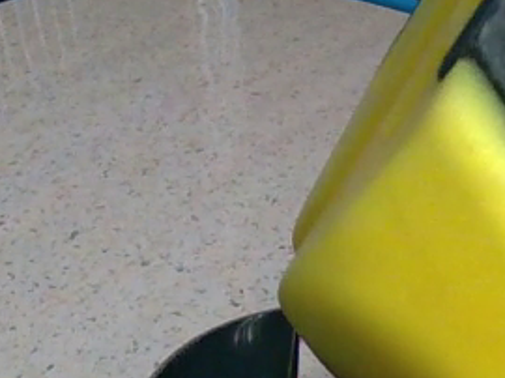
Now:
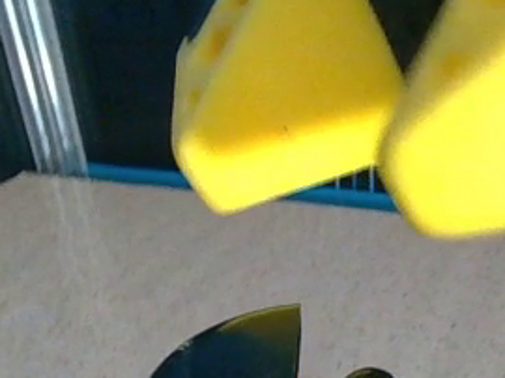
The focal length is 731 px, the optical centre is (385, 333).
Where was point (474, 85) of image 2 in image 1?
moved
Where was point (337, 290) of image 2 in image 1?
hidden
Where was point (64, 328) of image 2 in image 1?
[200, 115]
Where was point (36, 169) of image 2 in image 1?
out of view
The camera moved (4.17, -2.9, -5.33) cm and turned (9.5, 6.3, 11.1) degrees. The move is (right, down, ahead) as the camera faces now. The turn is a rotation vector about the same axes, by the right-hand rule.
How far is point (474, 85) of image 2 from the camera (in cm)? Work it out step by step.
Same point in image 1: it moved, so can't triangulate
Estimated depth ≈ 8.1 cm
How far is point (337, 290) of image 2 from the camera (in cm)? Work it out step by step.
Same point in image 1: hidden, so can't triangulate
Estimated depth ≈ 55.1 cm
